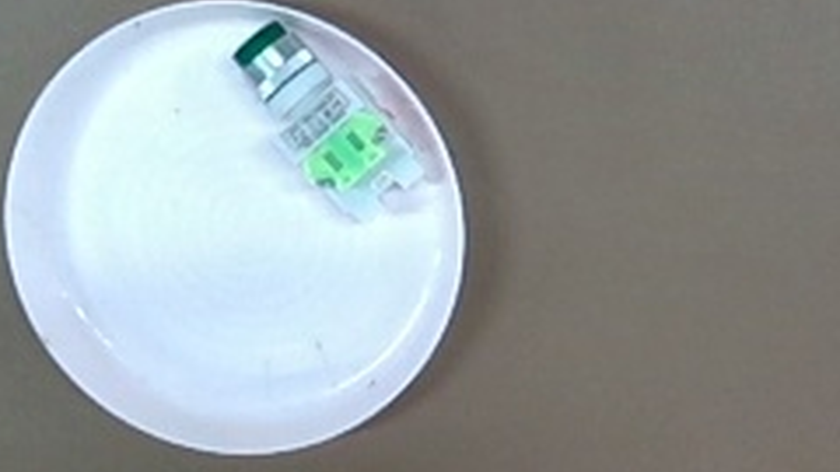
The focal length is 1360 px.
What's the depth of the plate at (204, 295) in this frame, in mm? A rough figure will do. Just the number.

559

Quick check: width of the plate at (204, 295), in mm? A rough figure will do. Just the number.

185

